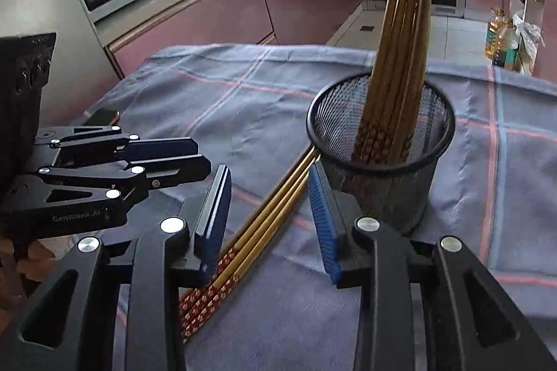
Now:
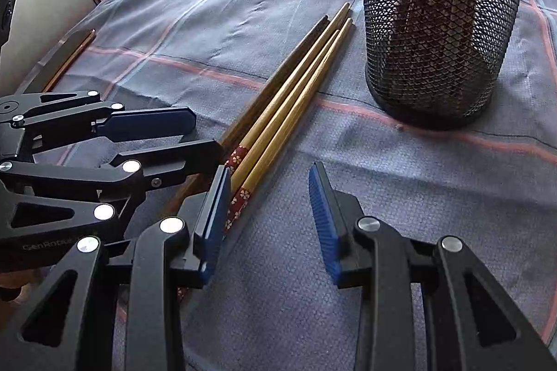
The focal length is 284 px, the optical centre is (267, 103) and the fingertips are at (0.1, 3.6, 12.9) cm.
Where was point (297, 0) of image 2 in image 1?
[288, 122]
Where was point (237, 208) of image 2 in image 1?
[228, 288]
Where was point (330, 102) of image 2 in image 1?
[299, 219]
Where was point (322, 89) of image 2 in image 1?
[295, 209]
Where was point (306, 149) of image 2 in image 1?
[279, 253]
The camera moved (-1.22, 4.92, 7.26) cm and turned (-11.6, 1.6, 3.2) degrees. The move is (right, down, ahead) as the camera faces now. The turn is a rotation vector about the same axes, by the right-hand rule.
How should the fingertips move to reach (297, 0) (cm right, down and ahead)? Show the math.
Match in image 1: (288, 122)
Lens distortion: too large to triangulate
Depth by eye: about 24.2 cm
Right of the camera: about 2.6 cm
Down from the camera: about -9.3 cm
From the fingertips = (right, down, depth) - fingertips = (2.6, -9.3, 24.2) - (0.1, 3.6, 12.9) = (2.5, -12.9, 11.3) cm
Would the fingertips close on that exact spot? no
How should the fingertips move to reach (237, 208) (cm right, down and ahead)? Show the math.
Match in image 1: (228, 288)
Lens distortion: too large to triangulate
Depth by eye: about 12.9 cm
Right of the camera: about -1.5 cm
Down from the camera: about 5.1 cm
From the fingertips = (right, down, depth) - fingertips = (-1.5, 5.1, 12.9) - (0.1, 3.6, 12.9) = (-1.6, 1.5, 0.0) cm
Would the fingertips close on that exact spot? maybe
